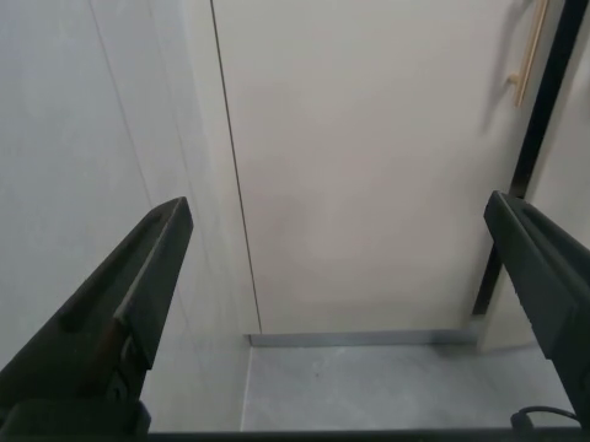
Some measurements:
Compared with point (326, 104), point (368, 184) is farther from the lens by 9.3 centimetres.
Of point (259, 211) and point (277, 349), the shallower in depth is point (259, 211).
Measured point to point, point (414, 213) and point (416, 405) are 39.0 centimetres apart.
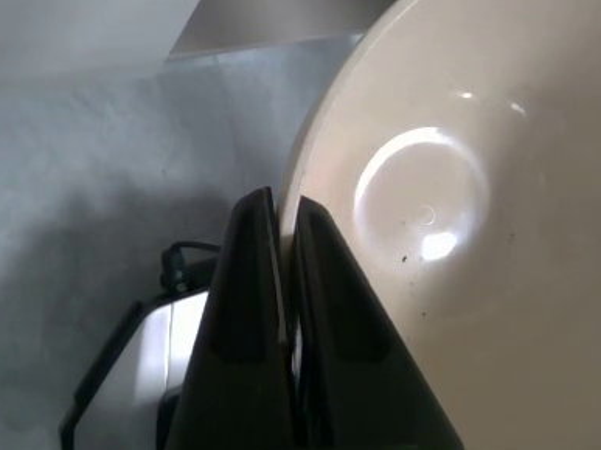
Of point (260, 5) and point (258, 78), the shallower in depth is point (260, 5).
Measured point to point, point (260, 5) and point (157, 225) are 33.8 centimetres apart.
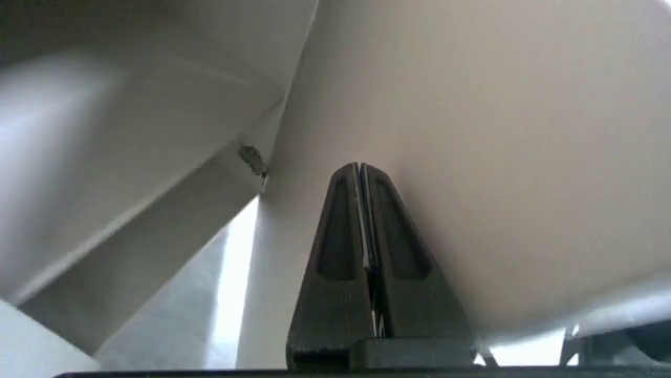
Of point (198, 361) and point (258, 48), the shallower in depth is point (258, 48).
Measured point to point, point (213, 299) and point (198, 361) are 12.4 centimetres apart.
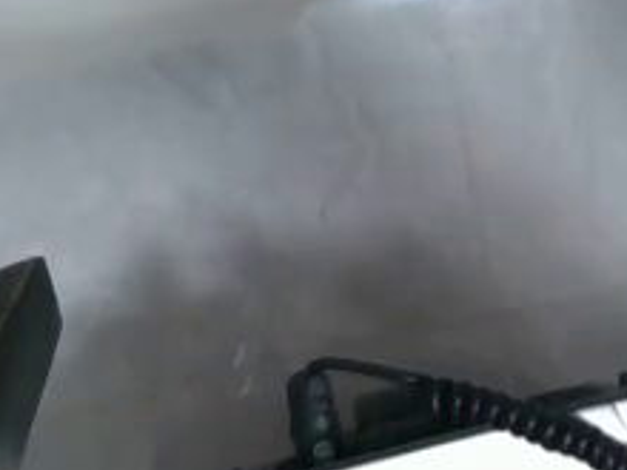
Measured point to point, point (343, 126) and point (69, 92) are 20.4 centimetres apart.
